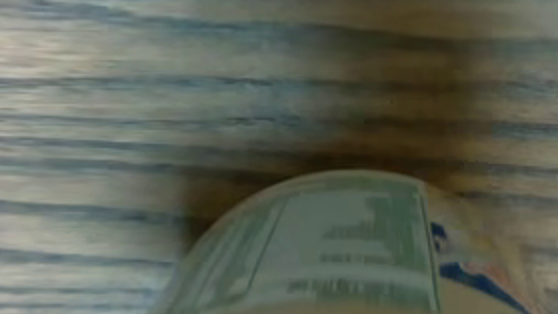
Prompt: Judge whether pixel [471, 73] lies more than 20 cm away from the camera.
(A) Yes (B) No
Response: B

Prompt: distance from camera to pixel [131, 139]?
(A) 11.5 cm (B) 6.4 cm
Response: A

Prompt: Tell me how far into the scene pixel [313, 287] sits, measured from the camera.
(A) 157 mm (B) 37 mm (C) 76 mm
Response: C

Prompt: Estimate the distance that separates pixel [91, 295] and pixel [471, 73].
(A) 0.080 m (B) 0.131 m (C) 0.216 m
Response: A

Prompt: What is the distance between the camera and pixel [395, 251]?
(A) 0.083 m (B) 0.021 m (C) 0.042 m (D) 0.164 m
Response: A

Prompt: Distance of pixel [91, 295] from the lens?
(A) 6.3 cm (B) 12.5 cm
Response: B

